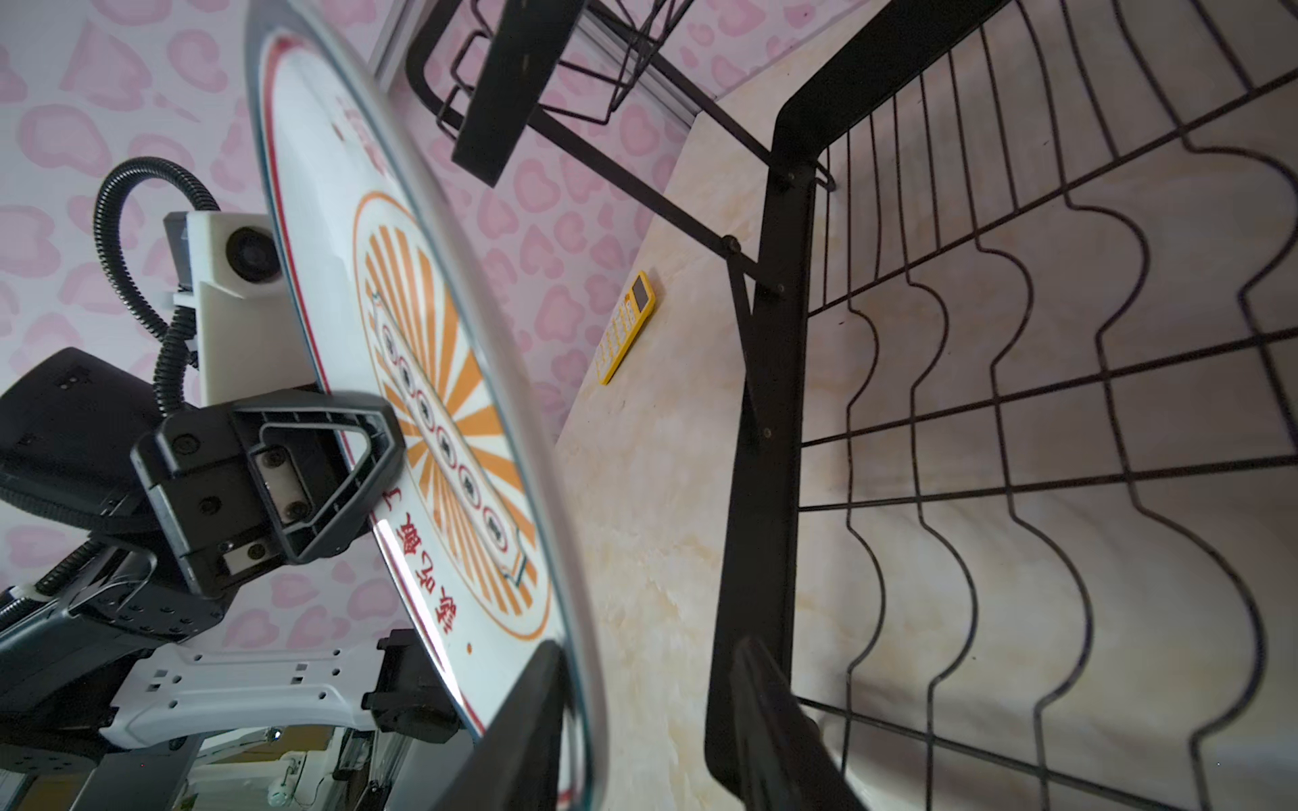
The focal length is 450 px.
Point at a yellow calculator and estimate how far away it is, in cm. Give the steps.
Position in the image: (629, 327)
Edge pixels: (596, 370), (651, 283)
Size in the image = √((651 − 596)² + (370 − 283)²) = 103 px
Real size ≈ 14.3 cm
Distance = focal length × real size ÷ size in the image = 450 × 14.3 ÷ 103 = 62.5 cm
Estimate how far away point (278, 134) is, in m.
0.125
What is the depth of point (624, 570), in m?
0.433
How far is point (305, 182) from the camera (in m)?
0.131
